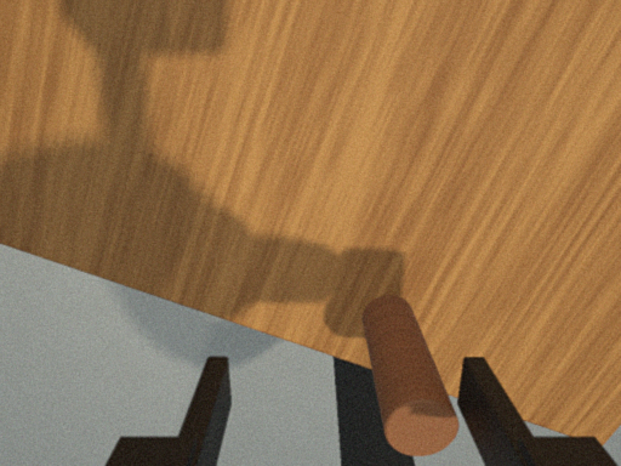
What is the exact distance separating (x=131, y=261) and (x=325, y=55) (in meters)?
0.112

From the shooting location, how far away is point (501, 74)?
0.500 feet

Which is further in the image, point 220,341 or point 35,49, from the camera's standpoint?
point 220,341

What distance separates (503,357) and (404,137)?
0.112 m

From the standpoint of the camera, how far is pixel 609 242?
0.175 metres

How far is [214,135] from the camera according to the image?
0.526 feet

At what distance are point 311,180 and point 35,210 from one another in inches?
4.33

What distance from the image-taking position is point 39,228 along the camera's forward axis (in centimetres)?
17.4

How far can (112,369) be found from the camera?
4.414 feet

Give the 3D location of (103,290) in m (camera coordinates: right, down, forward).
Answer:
(-0.598, 0.167, 1.246)

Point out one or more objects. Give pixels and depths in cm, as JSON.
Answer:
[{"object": "cylinder", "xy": [406, 380], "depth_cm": 13.4}]

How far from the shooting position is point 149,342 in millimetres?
1310

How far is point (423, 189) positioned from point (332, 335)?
75mm

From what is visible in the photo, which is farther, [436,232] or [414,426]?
[436,232]

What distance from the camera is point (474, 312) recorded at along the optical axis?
18.7 centimetres

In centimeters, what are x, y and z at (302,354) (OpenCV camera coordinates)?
(-2.4, 37.5, 132.4)

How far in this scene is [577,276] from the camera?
18.1cm
